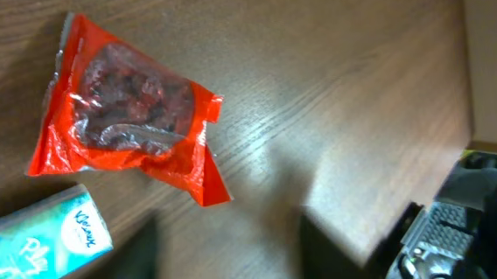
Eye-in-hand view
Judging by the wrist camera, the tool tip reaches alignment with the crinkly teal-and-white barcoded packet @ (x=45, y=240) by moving down.
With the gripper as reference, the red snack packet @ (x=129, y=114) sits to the left.
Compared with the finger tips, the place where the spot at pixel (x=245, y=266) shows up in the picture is lower.
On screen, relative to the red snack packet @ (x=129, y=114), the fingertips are lower.
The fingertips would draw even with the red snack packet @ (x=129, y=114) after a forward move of 4.3 inches.
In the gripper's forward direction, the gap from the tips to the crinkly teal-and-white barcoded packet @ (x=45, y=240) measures 2.3 inches.
